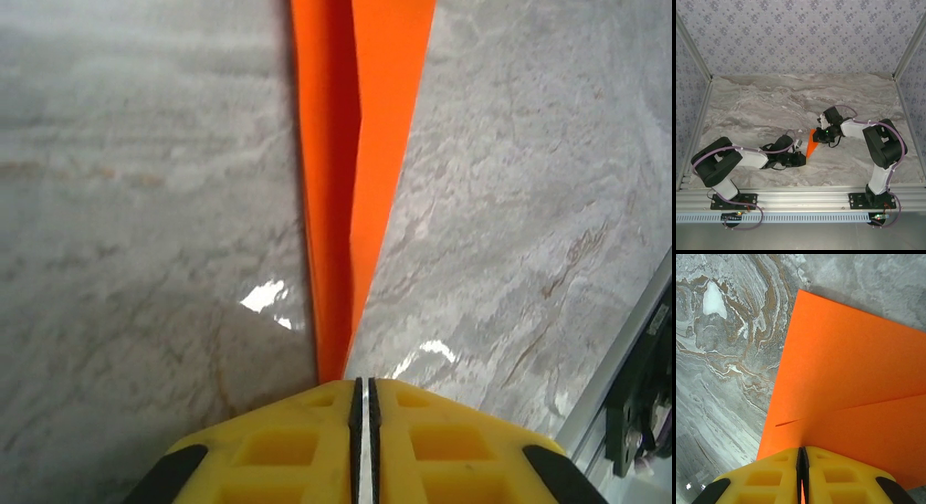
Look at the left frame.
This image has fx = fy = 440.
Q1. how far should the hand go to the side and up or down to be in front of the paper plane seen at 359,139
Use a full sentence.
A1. Lining up the fingers on the paper plane seen at 359,139 means moving them 0.1 cm left and 5.2 cm up.

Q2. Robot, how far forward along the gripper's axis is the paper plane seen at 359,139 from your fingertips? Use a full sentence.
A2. The remaining forward travel before the fingers are even with the paper plane seen at 359,139 is 1.9 cm.

